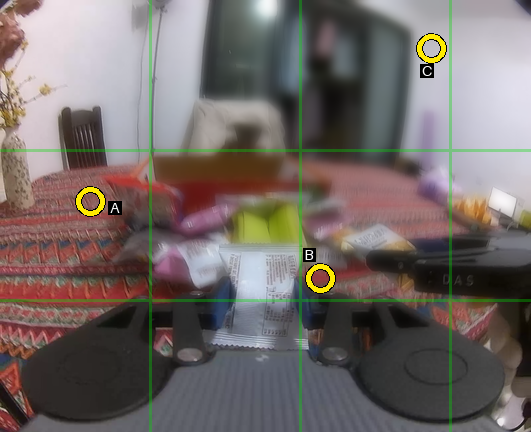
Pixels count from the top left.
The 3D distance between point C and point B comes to 3432 mm.
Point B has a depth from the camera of 276 mm.
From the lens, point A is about 428 mm away.
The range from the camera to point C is 1975 mm.
